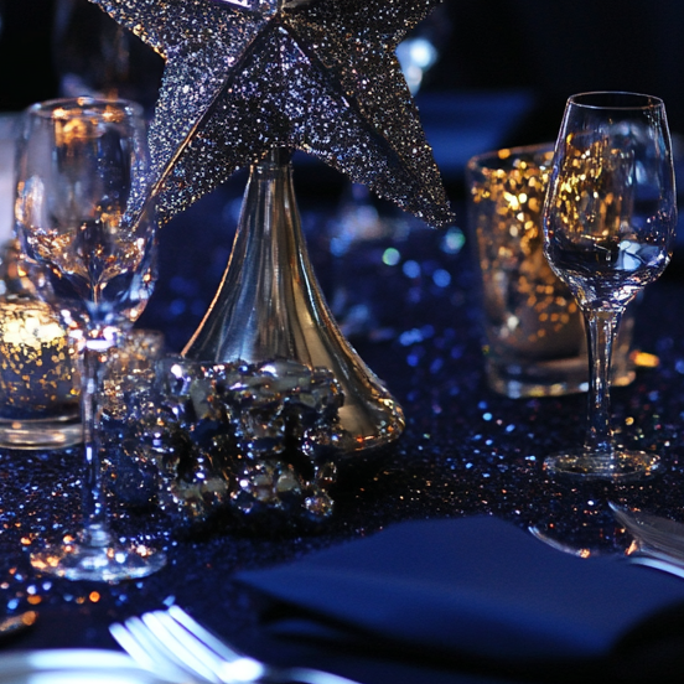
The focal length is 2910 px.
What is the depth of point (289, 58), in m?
1.428
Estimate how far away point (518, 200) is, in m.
1.577
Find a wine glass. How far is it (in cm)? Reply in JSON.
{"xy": [89, 280], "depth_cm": 133.7}
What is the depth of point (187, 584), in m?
1.268
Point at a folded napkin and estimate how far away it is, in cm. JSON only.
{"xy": [483, 594], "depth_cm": 119.7}
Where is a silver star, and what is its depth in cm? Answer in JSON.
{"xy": [280, 17], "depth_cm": 142.2}
